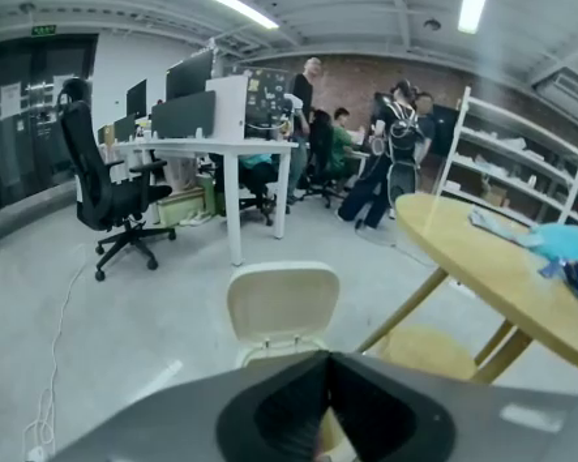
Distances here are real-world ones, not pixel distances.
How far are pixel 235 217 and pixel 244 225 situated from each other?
2.418 ft

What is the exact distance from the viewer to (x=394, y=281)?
1.237 m

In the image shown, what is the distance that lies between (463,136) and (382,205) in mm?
1905

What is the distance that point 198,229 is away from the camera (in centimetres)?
174.6

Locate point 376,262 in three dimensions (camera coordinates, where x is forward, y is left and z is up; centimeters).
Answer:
(144.3, -69.3, -24.9)

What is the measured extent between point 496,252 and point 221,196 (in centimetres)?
210.4

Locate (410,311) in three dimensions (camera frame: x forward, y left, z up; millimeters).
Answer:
(455, -337, -225)

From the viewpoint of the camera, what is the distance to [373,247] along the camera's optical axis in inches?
65.89

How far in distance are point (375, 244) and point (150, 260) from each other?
1.807 metres

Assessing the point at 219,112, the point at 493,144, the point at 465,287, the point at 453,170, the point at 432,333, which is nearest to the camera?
the point at 432,333

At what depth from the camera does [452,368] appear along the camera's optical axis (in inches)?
15.13

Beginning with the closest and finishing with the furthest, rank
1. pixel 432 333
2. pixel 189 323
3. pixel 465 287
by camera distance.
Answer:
pixel 432 333, pixel 189 323, pixel 465 287

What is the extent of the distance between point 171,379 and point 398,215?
94.2 centimetres

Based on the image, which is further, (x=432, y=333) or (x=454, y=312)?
(x=454, y=312)

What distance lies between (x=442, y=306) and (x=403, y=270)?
0.423m

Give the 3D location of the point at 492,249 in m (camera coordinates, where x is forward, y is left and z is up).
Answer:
(0.189, -0.287, -0.020)

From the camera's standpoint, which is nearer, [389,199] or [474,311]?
[474,311]

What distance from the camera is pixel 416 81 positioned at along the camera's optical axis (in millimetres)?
2382

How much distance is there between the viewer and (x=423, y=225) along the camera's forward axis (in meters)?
0.241

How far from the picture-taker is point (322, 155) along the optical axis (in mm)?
2374

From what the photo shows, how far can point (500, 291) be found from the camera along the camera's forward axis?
11.3 centimetres

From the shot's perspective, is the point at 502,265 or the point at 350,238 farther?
the point at 350,238

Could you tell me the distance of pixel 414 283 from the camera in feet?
3.983
